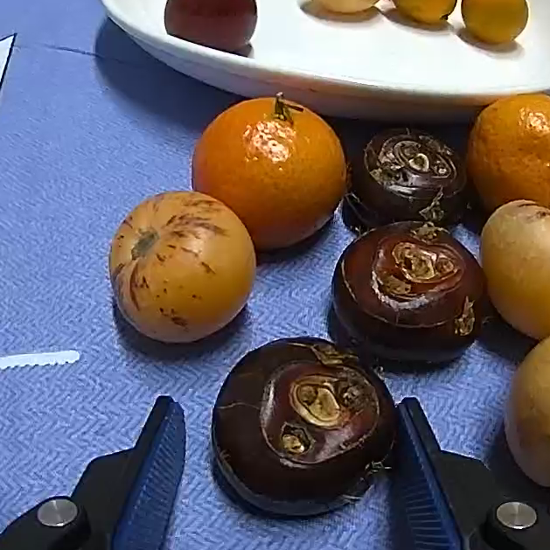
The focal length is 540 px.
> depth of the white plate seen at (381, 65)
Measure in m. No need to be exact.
Estimated at 0.23 meters.
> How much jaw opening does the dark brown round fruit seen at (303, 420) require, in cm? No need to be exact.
Roughly 4 centimeters.
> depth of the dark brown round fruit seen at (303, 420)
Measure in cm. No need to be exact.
About 11 centimeters.
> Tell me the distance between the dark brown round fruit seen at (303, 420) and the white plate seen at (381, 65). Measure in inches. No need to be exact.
About 7 inches.
